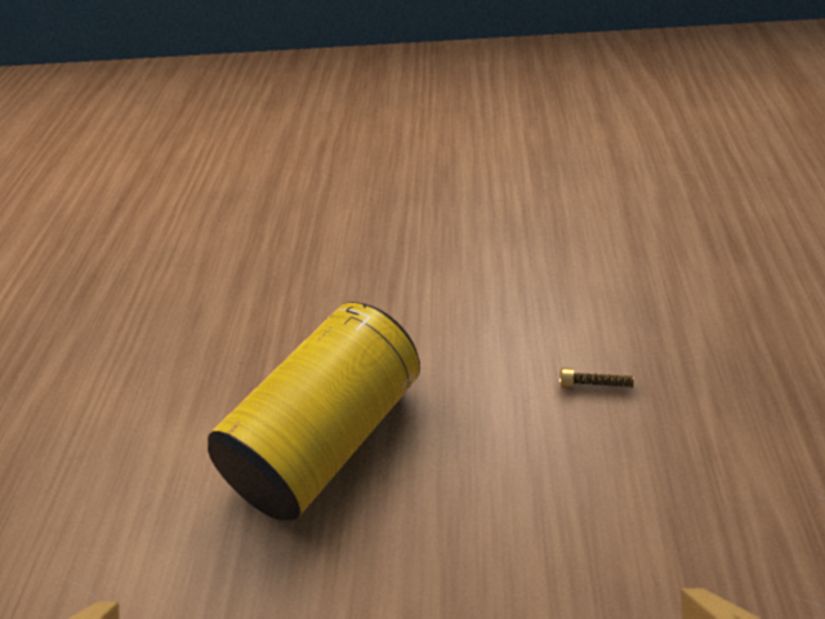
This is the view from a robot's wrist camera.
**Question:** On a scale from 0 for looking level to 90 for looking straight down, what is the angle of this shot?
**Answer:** roughly 44 deg

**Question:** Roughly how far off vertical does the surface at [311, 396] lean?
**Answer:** roughly 69 deg

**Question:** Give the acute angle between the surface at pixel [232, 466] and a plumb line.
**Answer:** roughly 0 deg

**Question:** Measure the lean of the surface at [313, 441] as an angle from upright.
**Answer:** roughly 38 deg

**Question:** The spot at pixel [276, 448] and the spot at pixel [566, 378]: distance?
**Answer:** roughly 188 mm

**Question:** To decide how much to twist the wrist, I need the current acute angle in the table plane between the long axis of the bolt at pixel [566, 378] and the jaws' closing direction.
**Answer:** roughly 10 deg

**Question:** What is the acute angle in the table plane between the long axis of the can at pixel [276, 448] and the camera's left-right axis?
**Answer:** roughly 56 deg

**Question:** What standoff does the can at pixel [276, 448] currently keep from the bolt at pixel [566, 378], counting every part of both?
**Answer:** roughly 88 mm

